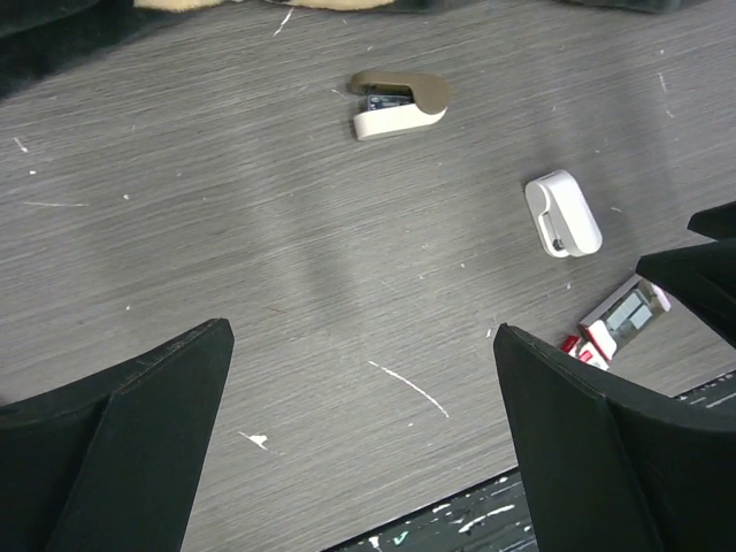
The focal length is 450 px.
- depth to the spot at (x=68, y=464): 6.9 cm.
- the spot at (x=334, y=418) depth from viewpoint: 33.1 cm.
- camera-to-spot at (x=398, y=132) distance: 31.9 cm.
